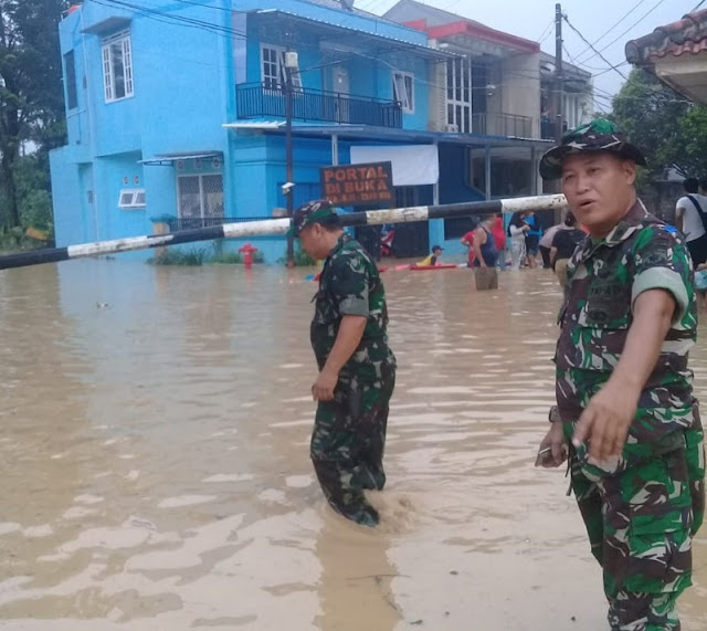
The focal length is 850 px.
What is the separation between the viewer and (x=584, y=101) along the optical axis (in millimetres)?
38375

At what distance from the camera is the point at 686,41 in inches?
255

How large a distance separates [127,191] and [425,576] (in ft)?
85.1

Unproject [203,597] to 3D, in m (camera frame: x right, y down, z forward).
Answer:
(-0.59, 1.11, 3.35)

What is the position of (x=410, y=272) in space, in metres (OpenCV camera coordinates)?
(1.23, -0.93, 18.36)

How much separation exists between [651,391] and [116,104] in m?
27.1

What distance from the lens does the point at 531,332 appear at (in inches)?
371

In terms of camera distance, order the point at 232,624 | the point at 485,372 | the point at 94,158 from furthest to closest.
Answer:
the point at 94,158 → the point at 485,372 → the point at 232,624

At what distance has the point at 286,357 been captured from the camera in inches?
328

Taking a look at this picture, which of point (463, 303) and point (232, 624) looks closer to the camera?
point (232, 624)

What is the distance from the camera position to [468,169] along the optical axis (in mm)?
29938

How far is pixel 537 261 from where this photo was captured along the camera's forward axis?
19.7 meters

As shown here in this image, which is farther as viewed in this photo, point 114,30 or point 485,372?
point 114,30

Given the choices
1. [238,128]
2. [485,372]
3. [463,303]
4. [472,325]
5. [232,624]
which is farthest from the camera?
[238,128]

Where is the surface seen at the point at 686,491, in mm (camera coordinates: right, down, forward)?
(900, 474, 2301)

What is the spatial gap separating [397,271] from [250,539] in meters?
15.1

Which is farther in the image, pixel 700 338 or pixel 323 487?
pixel 700 338

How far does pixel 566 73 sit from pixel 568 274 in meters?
35.6

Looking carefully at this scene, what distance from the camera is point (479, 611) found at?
317cm

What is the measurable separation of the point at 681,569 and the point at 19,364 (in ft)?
24.3

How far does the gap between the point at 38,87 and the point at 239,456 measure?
33901 millimetres

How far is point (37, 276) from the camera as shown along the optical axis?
20.5 meters

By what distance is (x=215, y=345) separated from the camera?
365 inches
